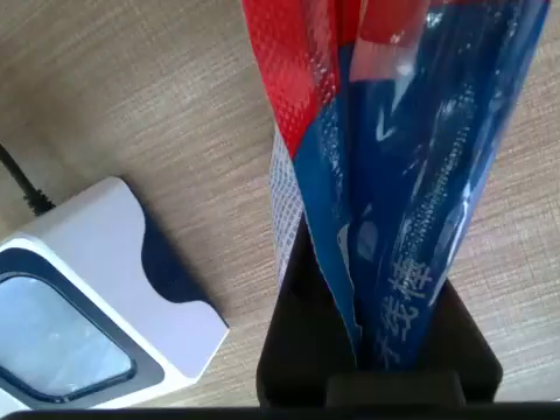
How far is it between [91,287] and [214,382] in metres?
0.125

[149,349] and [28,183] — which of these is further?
[28,183]

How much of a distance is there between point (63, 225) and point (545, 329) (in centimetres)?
23.5

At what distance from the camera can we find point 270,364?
7.1cm

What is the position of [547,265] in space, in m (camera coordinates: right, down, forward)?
(0.132, 0.027, 0.175)

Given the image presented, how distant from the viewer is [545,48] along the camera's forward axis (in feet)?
0.464

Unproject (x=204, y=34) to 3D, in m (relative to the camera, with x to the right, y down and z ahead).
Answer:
(-0.032, -0.077, 0.171)

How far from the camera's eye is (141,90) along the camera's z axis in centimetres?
18.8

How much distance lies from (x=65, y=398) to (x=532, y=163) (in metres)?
0.247

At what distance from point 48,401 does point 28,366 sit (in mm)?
26

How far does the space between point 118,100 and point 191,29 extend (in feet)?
0.170

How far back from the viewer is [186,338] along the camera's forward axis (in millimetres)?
192

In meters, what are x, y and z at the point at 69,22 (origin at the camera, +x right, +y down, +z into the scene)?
(-0.095, -0.086, 0.183)

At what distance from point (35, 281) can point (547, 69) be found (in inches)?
8.76

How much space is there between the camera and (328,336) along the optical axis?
2.89 inches

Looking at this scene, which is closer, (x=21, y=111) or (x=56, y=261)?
(x=56, y=261)

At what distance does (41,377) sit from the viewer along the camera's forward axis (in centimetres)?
19.0

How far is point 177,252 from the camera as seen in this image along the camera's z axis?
214mm

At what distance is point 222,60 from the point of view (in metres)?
0.173

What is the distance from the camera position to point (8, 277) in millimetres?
162
